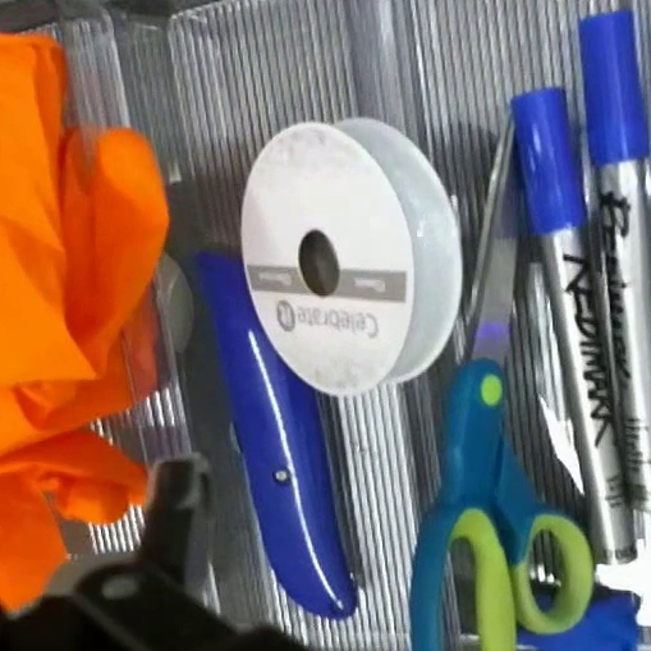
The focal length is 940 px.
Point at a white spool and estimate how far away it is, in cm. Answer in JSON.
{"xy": [347, 202], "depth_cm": 26.3}
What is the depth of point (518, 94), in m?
0.31
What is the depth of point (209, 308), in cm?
33.5
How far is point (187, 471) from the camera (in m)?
0.15
